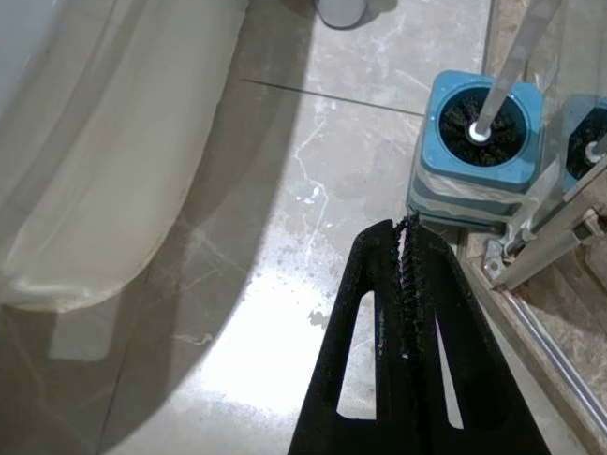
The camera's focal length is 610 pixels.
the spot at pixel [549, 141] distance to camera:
51.0 cm.
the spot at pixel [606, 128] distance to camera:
40.5 cm.
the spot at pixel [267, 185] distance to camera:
69.5 cm.
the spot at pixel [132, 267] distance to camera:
64.9 cm.
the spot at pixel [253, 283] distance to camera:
66.4 cm.
